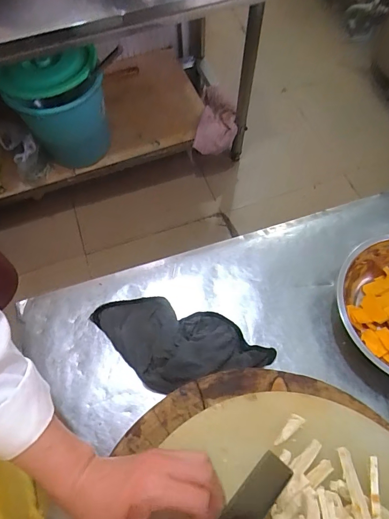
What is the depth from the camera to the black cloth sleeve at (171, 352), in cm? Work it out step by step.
Edges: (90, 316), (276, 354)
Actual size across the line of sight ~ 27.6 cm
Apparent size = sqrt((276 - 90)**2 + (354 - 316)**2) = 190 px
Focal length ~ 370 px
Depth = focal length * actual size / apparent size = 370 * 27.6 / 190 = 53.7 cm
